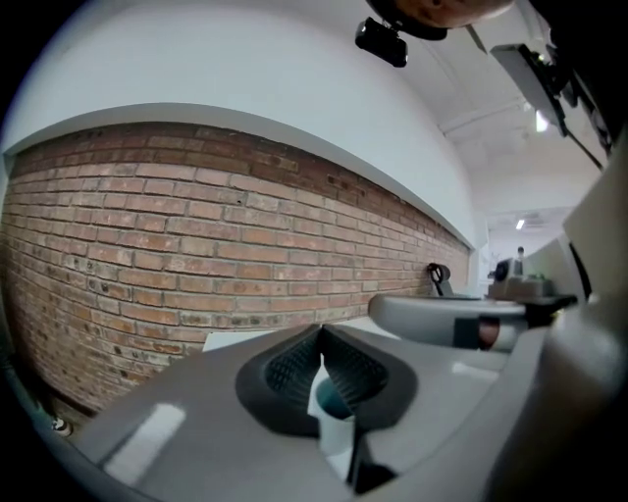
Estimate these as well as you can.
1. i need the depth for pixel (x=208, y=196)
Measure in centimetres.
about 38.8 cm
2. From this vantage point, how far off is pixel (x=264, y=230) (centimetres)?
about 47.0 cm
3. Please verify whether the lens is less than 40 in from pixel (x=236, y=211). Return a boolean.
true
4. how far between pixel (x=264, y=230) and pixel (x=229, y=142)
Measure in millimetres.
about 344 mm
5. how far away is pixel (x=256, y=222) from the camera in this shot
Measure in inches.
about 18.0 in
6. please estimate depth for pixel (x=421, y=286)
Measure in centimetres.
about 94.7 cm
